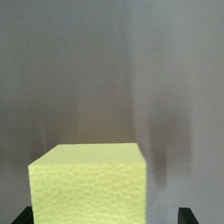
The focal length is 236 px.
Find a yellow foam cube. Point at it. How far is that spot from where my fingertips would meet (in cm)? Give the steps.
Where the fingertips would meet: at (108, 220), depth ≈ 16.4 cm
Yellow foam cube: at (89, 205), depth ≈ 11.7 cm
Ahead = object depth − fingertip depth = 11.7 − 16.4 = -4.7 cm
Right of the fingertips ≈ -0.7 cm
Down from the fingertips ≈ -2.6 cm
Total distance = √(ahead² + right² + down²) = √((-4.7)² + (-0.7)² + (-2.6)²) = 5.4 cm
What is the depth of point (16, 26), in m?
0.168
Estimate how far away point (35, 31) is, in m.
0.168
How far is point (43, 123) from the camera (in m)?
0.177
